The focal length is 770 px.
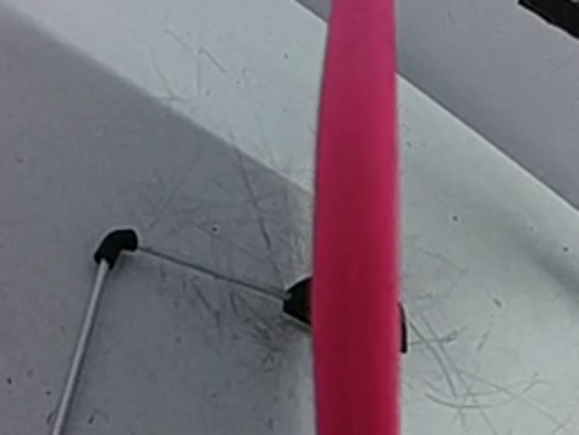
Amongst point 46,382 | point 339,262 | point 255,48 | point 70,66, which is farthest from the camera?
point 255,48

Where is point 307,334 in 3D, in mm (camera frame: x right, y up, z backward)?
(9, -62, -402)

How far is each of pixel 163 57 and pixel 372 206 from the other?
46.7cm

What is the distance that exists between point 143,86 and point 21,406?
0.794 ft

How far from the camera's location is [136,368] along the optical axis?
0.331m

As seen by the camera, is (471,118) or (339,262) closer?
(339,262)

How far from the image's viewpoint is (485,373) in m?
0.465

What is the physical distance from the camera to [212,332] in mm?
369

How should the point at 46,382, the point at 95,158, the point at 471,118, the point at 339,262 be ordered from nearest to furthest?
the point at 339,262
the point at 46,382
the point at 95,158
the point at 471,118

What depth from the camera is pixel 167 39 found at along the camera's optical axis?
525 millimetres

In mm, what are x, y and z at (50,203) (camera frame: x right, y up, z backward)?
(-118, 6, -366)

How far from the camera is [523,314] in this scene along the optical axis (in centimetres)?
53.5

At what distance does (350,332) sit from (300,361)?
1.087 ft

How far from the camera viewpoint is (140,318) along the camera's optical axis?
35.1cm

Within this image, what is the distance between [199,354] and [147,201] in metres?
0.094

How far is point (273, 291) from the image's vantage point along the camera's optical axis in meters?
0.411

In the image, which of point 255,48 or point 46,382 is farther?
point 255,48

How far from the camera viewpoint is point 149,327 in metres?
0.350

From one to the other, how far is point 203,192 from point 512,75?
0.391 meters

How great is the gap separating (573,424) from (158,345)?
290mm

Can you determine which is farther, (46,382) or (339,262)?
(46,382)

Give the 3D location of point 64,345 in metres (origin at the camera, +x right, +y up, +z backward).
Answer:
(-0.097, -0.055, -0.319)

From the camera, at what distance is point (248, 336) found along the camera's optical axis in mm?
380
